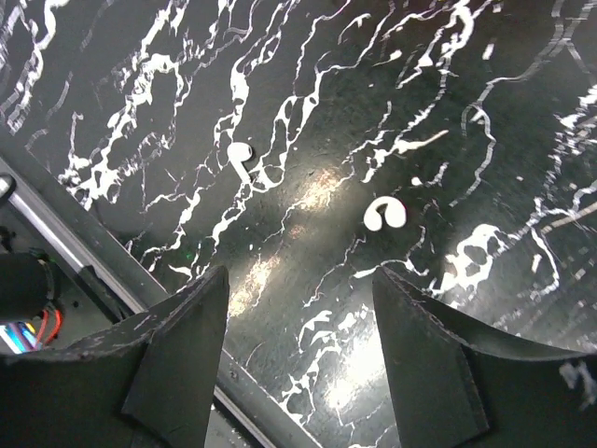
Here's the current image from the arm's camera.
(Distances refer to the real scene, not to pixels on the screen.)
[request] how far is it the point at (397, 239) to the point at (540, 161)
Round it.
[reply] Approximately 4 in.
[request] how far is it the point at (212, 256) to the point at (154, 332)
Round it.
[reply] Approximately 9 in.
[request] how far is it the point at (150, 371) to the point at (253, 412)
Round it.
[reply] Approximately 10 in.
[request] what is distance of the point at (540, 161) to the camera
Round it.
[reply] Approximately 9 in.
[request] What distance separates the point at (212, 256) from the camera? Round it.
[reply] Approximately 12 in.
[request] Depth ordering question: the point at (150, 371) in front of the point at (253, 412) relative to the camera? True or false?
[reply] True.
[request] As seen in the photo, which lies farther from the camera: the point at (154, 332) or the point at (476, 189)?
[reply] The point at (476, 189).
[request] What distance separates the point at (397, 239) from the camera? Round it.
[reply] Approximately 10 in.
